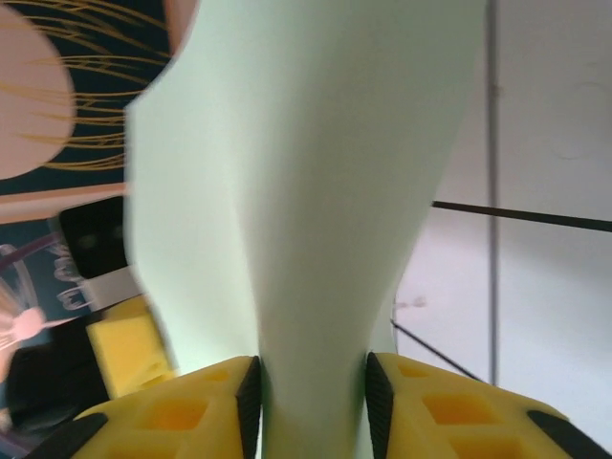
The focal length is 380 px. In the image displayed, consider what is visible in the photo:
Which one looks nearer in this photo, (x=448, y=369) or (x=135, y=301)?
(x=135, y=301)

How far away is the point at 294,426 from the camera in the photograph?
0.298ft

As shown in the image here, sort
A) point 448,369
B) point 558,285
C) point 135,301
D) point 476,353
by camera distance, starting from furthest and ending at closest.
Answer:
1. point 448,369
2. point 476,353
3. point 135,301
4. point 558,285

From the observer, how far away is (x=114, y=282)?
21.9 centimetres

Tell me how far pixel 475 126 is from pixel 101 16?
2.087ft

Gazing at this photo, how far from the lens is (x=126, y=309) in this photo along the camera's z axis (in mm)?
172

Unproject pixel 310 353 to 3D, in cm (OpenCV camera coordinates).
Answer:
(0.1, 2.9, 9.1)

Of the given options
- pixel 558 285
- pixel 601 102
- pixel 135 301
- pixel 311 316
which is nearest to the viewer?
pixel 311 316

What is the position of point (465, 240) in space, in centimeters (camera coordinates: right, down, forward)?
(8.8, 0.4, 20.8)

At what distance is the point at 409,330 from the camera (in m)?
0.278

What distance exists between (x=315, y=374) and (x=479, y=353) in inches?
6.23

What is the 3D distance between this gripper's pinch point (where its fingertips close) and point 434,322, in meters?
0.176

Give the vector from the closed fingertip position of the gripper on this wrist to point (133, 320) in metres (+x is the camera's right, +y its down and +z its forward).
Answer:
(-0.071, 0.000, 0.057)

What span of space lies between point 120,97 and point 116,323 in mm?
575

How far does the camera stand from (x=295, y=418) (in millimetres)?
91

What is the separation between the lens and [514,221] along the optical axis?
0.175 m

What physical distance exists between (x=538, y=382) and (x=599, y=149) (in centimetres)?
10.9

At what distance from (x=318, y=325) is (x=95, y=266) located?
17.6 cm

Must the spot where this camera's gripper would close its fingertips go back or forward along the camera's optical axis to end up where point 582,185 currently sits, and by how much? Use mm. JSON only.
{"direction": "forward", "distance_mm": 50}

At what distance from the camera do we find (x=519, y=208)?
0.171 meters

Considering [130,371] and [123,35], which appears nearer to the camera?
[130,371]

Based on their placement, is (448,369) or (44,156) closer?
(448,369)

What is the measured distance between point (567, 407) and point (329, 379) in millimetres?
139

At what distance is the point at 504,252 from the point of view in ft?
0.602

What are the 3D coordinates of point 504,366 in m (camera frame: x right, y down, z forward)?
(0.104, 0.070, 0.196)

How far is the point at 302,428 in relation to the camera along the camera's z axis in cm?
9.1

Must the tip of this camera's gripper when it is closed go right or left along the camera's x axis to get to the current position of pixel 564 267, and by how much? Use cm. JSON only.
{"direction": "right", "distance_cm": 10.6}
